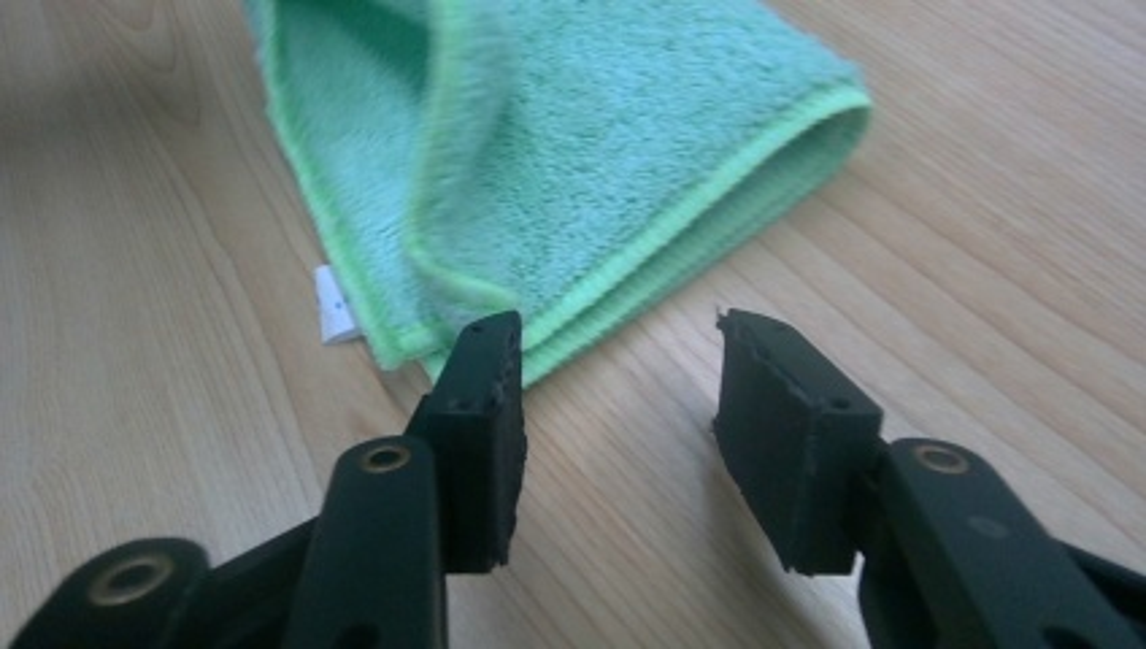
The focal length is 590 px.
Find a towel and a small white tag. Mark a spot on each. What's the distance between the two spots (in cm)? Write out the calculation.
Towel: at (541, 147), depth ≈ 13.2 cm
Small white tag: at (339, 328), depth ≈ 15.0 cm
Offset across the image ≈ 6.7 cm
Depth offset = 15.0 − 13.2 = 1.8 cm
Straight-line distance = √(offset across the image² + depth offset²) = √(6.7² + 1.8²) = 6.9 cm
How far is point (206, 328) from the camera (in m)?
0.161
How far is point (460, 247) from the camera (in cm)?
12.0
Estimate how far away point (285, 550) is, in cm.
6.1
